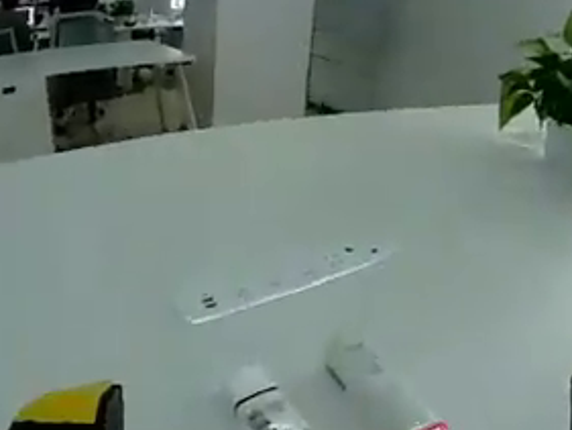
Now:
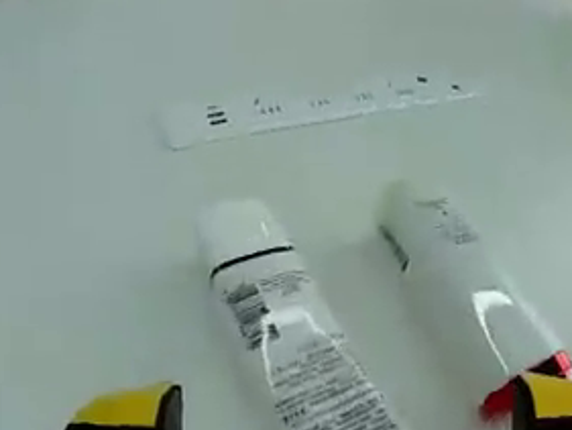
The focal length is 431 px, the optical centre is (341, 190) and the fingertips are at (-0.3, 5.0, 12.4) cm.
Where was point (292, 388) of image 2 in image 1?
out of view
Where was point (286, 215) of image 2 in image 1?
[271, 367]
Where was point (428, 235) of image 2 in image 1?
[355, 369]
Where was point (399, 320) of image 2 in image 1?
[344, 418]
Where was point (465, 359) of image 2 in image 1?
out of view
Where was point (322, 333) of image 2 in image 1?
[301, 429]
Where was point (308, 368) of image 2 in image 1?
out of view
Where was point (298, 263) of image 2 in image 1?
[281, 395]
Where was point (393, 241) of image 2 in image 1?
[335, 374]
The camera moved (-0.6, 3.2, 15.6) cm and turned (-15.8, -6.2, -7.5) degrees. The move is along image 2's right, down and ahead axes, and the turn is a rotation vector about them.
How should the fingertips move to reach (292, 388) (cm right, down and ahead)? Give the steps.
In image 1: out of view, so can't triangulate
Depth by eye ~ 15.0 cm
Right of the camera ~ -1.9 cm
Down from the camera ~ 7.5 cm
From the fingertips = (right, down, depth) - fingertips = (-1.9, 7.5, 15.0) - (-0.3, 5.0, 12.4) = (-1.6, 2.5, 2.6) cm
Between the fingers? no
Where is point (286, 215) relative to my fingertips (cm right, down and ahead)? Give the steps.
In image 1: (271, 367)
Lens distortion: too large to triangulate
Depth by eye ~ 24.2 cm
Right of the camera = (x - centre x) * depth / focal length = (286 - 341) * 24.2 / 431 = -3.1 cm
Down from the camera = (y - centre y) * depth / focal length = (215 - 190) * 24.2 / 431 = 1.4 cm
From the fingertips = (right, down, depth) - fingertips = (-3.1, 1.4, 24.2) - (-0.3, 5.0, 12.4) = (-2.8, -3.6, 11.8) cm
Between the fingers? no
